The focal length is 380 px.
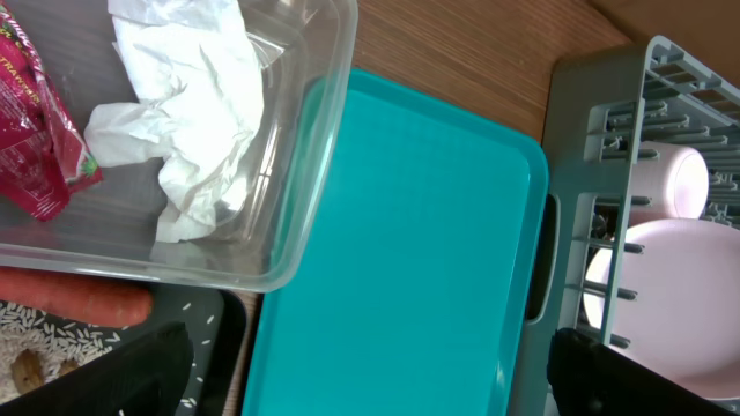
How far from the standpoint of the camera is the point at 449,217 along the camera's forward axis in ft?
1.287

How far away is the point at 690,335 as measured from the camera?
399 millimetres

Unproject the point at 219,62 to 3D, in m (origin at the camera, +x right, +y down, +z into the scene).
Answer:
(-0.098, -0.095, 0.242)

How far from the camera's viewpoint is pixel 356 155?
1.108 feet

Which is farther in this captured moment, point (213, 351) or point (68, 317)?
point (213, 351)

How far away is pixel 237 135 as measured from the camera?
0.853 ft

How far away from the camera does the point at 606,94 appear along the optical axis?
15.67 inches

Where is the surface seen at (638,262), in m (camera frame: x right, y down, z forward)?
(0.306, 0.061, 0.425)

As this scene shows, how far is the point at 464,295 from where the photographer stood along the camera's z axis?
16.09 inches

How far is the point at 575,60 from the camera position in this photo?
1.438 ft

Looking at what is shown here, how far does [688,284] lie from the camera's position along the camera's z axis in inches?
16.00

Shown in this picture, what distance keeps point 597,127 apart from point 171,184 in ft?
1.359

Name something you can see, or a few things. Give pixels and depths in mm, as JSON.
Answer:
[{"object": "red wrapper", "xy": [34, 127], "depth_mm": 213}]

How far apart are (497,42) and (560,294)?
0.286 metres

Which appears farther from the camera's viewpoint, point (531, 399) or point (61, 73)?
point (531, 399)

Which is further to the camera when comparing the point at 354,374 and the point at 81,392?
the point at 354,374

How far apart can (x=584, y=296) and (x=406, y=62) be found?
0.305m

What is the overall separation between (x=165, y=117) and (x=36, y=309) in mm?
146
